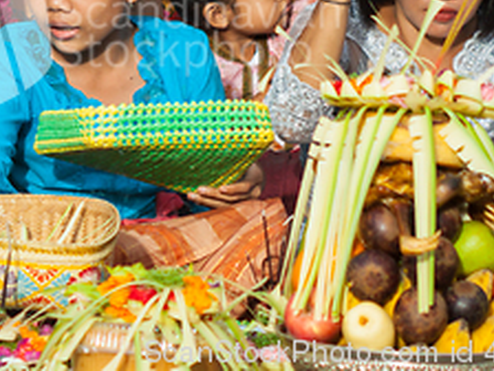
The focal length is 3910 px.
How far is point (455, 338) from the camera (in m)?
4.526
